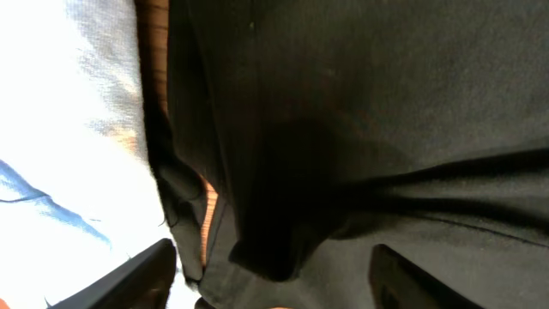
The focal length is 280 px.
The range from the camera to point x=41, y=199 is 132 mm.
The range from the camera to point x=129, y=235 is 159 mm.
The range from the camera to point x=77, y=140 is 107 mm.
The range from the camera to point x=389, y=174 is 128 mm.
